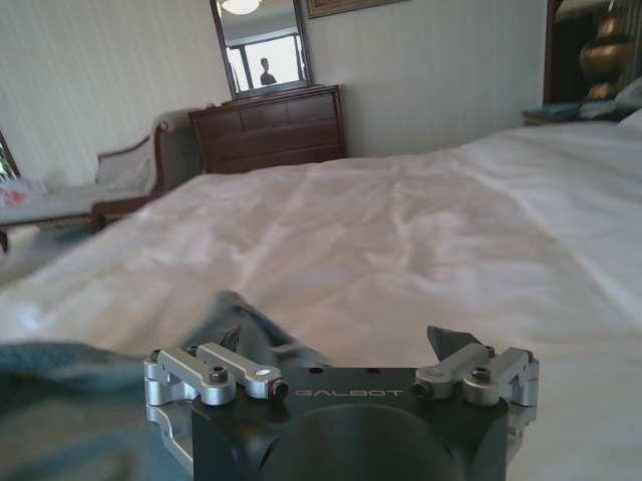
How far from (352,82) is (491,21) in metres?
1.144

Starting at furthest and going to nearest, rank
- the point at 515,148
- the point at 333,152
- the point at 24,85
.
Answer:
the point at 24,85 > the point at 333,152 > the point at 515,148

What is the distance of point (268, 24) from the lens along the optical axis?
124.41 inches

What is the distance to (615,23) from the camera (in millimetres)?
1813

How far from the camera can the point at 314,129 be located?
2978 millimetres

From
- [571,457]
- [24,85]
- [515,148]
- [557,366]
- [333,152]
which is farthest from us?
[24,85]

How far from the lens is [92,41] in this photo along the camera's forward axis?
11.137ft

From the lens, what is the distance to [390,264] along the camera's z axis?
0.644m

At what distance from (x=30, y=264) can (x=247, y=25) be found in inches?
101.25

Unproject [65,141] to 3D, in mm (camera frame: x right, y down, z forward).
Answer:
(-2434, -983, 3781)

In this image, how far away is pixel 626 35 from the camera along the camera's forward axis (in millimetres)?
1810

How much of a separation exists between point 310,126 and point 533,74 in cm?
184.5

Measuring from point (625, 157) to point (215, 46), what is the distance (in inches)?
129.32

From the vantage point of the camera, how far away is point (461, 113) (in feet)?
10.784

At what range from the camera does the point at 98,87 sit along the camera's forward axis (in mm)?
3543

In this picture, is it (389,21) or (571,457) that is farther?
(389,21)

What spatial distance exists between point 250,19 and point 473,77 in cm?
187.6

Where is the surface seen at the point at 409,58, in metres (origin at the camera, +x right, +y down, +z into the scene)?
(0.759, -1.499, 3.172)

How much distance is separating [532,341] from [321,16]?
332.0cm

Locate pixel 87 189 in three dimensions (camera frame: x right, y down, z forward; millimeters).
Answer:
(-2053, -476, 3504)

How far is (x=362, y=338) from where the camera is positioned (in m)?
0.480

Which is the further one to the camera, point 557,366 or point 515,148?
point 515,148
